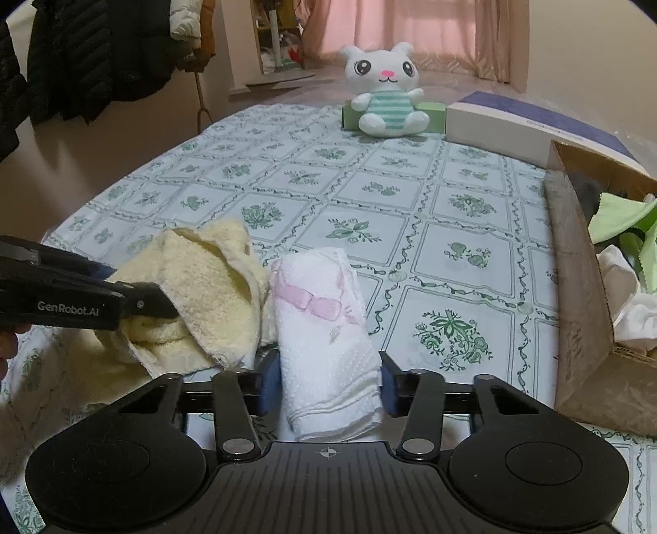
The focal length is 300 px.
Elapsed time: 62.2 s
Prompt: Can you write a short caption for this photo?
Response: Black grippers handle small cloths on a table with a green-patterned tablecloth.

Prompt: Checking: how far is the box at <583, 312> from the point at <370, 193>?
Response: 23.8 cm.

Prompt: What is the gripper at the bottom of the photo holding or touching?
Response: Its jaws are around a folded white cloth with a pink decoration.

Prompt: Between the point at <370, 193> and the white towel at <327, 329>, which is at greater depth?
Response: The point at <370, 193>.

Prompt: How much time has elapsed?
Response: The elapsed time is 62.2 s.

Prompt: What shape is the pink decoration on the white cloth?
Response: It is shaped like a bow.

